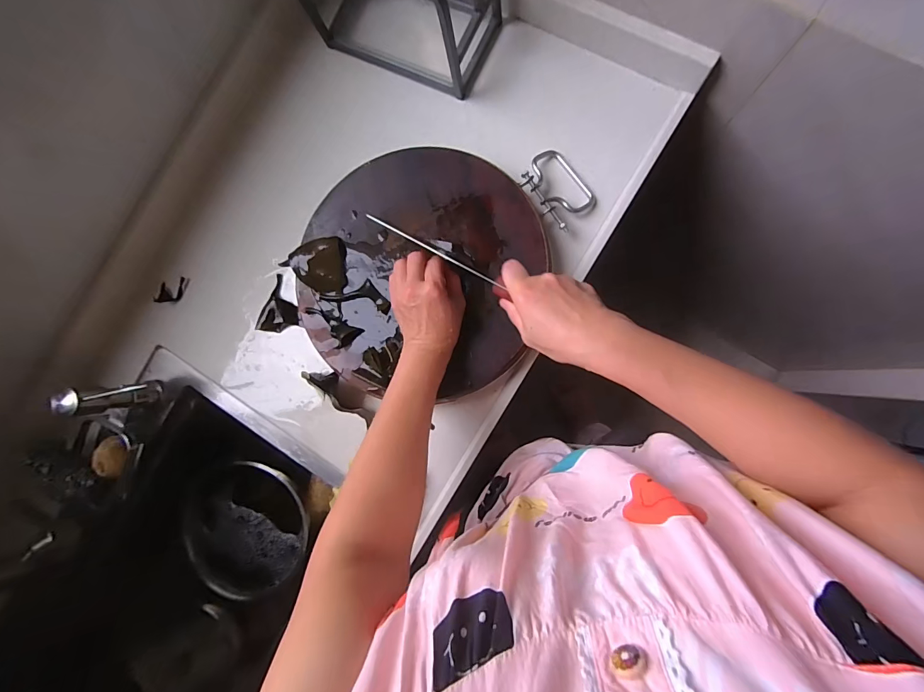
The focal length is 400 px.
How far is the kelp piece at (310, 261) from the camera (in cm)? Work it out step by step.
Edge pixels: (280, 264), (346, 264)
Actual size ≈ 8.1 cm
Apparent size = 346 − 280 = 66 px
Depth = focal length × actual size / apparent size = 400 × 8.1 / 66 = 49.1 cm
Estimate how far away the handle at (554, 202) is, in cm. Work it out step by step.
Edge pixels: (536, 155), (584, 213)
Actual size ≈ 9.4 cm
Apparent size = √((584 − 536)² + (213 − 155)²) = 75 px
Depth = focal length × actual size / apparent size = 400 × 9.4 / 75 = 50.1 cm
